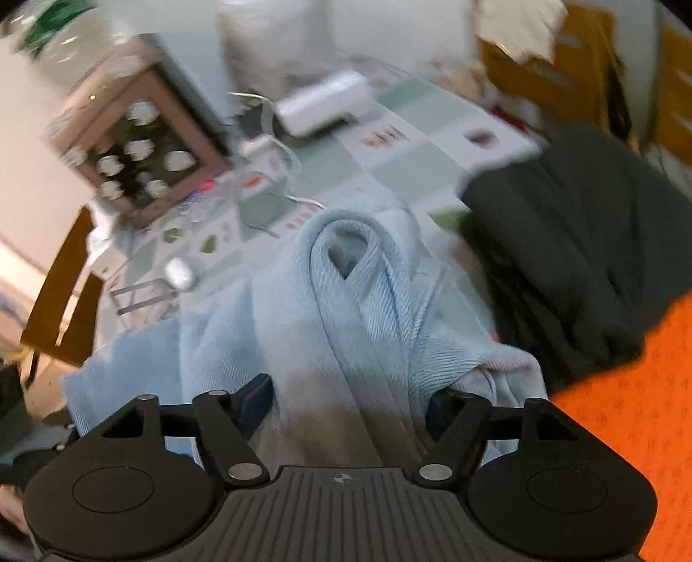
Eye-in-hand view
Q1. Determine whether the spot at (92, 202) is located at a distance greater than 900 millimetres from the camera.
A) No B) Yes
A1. A)

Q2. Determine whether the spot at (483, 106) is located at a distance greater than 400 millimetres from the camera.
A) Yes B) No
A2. A)

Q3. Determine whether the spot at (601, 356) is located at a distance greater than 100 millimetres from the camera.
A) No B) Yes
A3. B)

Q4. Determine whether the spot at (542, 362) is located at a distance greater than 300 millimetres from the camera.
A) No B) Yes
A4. A)

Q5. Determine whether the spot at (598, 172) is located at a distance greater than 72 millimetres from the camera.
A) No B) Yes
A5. B)

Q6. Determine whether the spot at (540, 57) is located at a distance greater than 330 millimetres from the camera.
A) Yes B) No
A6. A)

